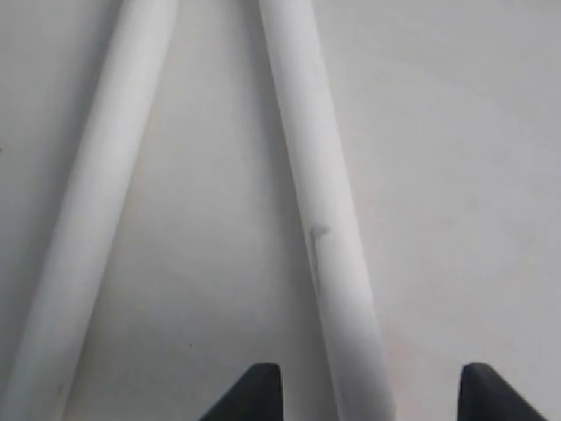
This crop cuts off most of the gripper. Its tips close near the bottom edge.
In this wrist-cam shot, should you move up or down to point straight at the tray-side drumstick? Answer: up
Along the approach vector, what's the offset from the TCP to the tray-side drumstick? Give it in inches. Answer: 1.5 inches
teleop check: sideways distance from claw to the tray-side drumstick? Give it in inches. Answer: 0.4 inches to the left
